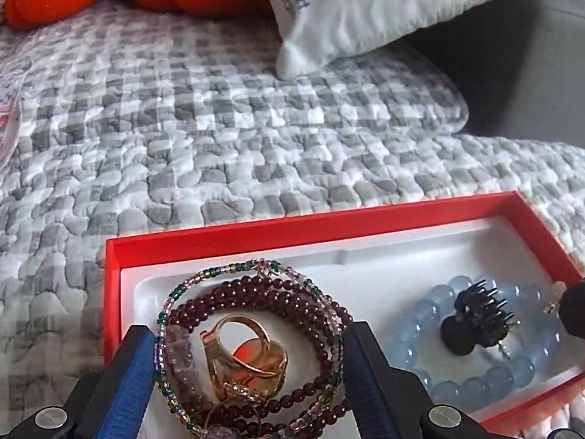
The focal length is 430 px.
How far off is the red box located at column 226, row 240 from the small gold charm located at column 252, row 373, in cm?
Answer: The distance is about 5 cm.
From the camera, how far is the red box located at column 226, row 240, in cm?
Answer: The camera is 16 cm from the red box located at column 226, row 240.
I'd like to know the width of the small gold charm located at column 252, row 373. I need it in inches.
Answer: Looks like 1 in.
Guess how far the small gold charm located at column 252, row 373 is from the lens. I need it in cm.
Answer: 12 cm or so.
